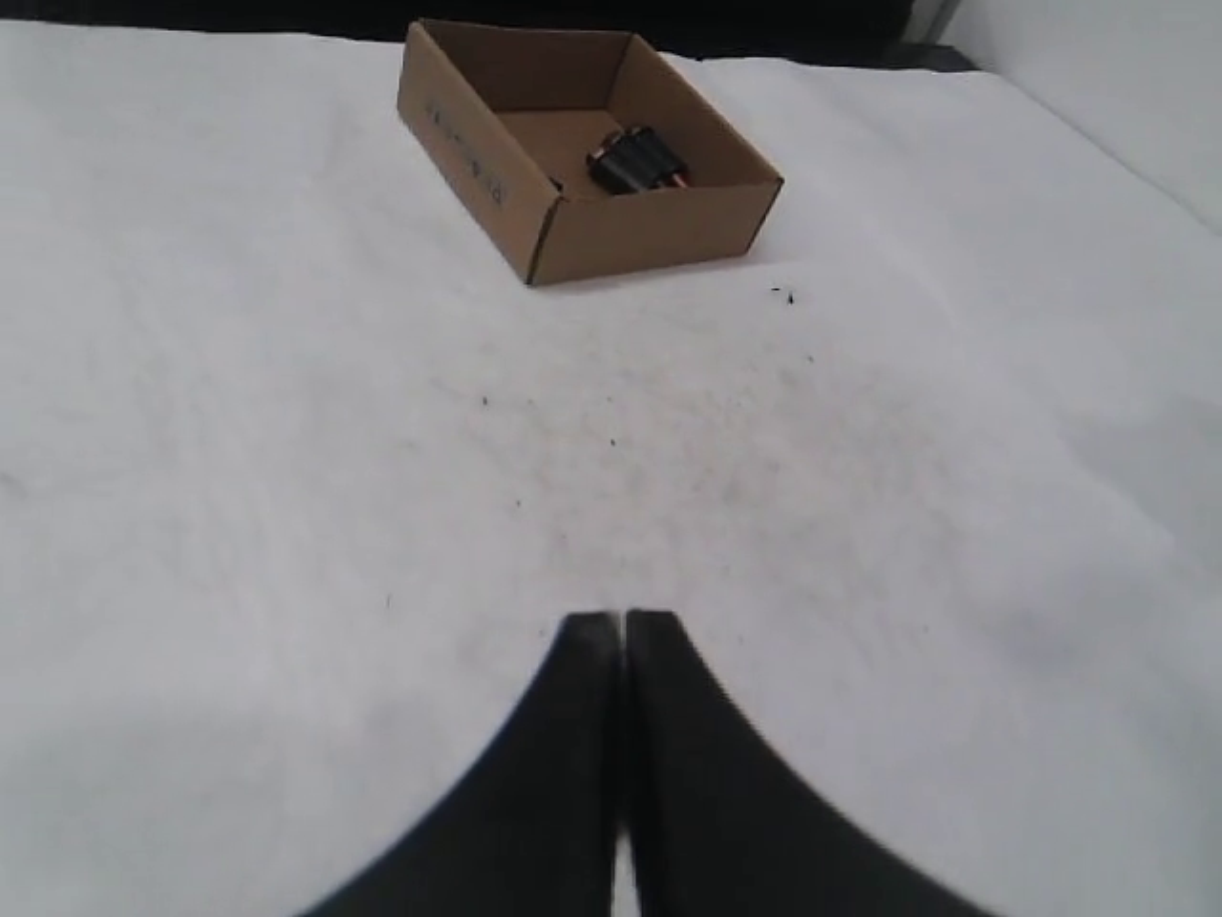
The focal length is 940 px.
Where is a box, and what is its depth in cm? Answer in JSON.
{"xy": [527, 190], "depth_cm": 42.7}
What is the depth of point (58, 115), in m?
0.429
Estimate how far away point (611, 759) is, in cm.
9.6
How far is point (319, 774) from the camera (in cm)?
26.1
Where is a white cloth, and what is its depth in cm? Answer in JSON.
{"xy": [919, 488], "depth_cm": 42.6}
